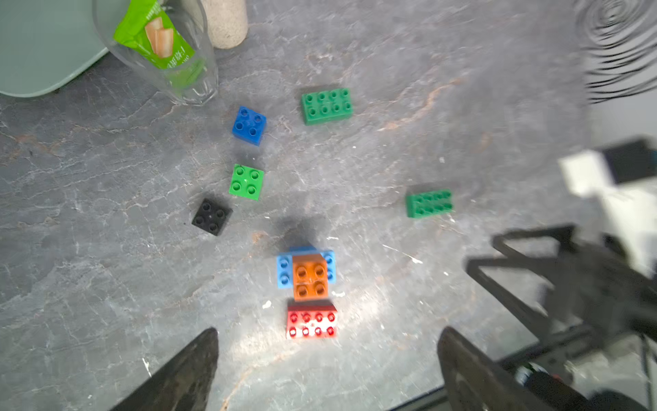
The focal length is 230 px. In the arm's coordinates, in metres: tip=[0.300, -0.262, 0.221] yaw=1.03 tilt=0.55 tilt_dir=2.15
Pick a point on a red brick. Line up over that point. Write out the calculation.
Red brick: pixel (312, 324)
Going straight down, the gripper lands at: (292, 271)
Gap right in the picture ≈ 0.033 m
Gap up in the picture ≈ -0.082 m
Picture right, in the arm's axes = (cos(yaw), sin(yaw)) = (cos(1.03), sin(1.03)) = (0.515, 0.857)
Picture up, in the arm's axes = (-sin(yaw), cos(yaw)) = (-0.857, 0.515)
Move = gap right × picture right + gap up × picture up = 0.033 × (0.515, 0.857) + (-0.082) × (-0.857, 0.515) = (0.087, -0.014) m
Target = tip + move = (0.300, -0.262) + (0.087, -0.014) = (0.387, -0.276) m
Distance to move = √(0.087² + (-0.014)²) = 0.088 m
Lined up before the move (within 0.02 m)? 0.088 ≥ 0.02, so no
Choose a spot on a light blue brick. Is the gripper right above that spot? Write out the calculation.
Light blue brick: pixel (284, 273)
Going straight down, the gripper lands at: (292, 271)
Gap right in the picture ≈ -0.005 m
Gap up in the picture ≈ -0.010 m
Picture right, in the arm's axes = (cos(yaw), sin(yaw)) = (cos(1.03), sin(1.03)) = (0.515, 0.857)
Picture up, in the arm's axes = (-sin(yaw), cos(yaw)) = (-0.857, 0.515)
Move = gap right × picture right + gap up × picture up = -0.005 × (0.515, 0.857) + (-0.010) × (-0.857, 0.515) = (0.006, -0.009) m
Target = tip + move = (0.300, -0.262) + (0.006, -0.009) = (0.306, -0.271) m
Distance to move = √(0.006² + (-0.009)²) = 0.011 m
Lined up (within 0.02 m)? 0.011 < 0.02, so yes
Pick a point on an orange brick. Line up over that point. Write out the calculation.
Orange brick: pixel (310, 278)
Going straight down, the gripper lands at: (292, 271)
Gap right in the picture ≈ 0.016 m
Gap up in the picture ≈ -0.007 m
Picture right, in the arm's axes = (cos(yaw), sin(yaw)) = (cos(1.03), sin(1.03)) = (0.515, 0.857)
Picture up, in the arm's axes = (-sin(yaw), cos(yaw)) = (-0.857, 0.515)
Move = gap right × picture right + gap up × picture up = 0.016 × (0.515, 0.857) + (-0.007) × (-0.857, 0.515) = (0.014, 0.010) m
Target = tip + move = (0.300, -0.262) + (0.014, 0.010) = (0.314, -0.252) m
Distance to move = √(0.014² + 0.010²) = 0.017 m
Lined up before the move (within 0.02 m)? 0.017 < 0.02, so yes
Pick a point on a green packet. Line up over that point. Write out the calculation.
Green packet: pixel (153, 35)
Going straight down, the gripper lands at: (292, 271)
Gap right in the picture ≈ -0.126 m
Gap up in the picture ≈ 0.203 m
Picture right, in the arm's axes = (cos(yaw), sin(yaw)) = (cos(1.03), sin(1.03)) = (0.515, 0.857)
Picture up, in the arm's axes = (-sin(yaw), cos(yaw)) = (-0.857, 0.515)
Move = gap right × picture right + gap up × picture up = -0.126 × (0.515, 0.857) + 0.203 × (-0.857, 0.515) = (-0.239, -0.003) m
Target = tip + move = (0.300, -0.262) + (-0.239, -0.003) = (0.061, -0.265) m
Distance to move = √((-0.239)² + (-0.003)²) = 0.239 m
Lined up before the move (within 0.02 m)? 0.239 ≥ 0.02, so no
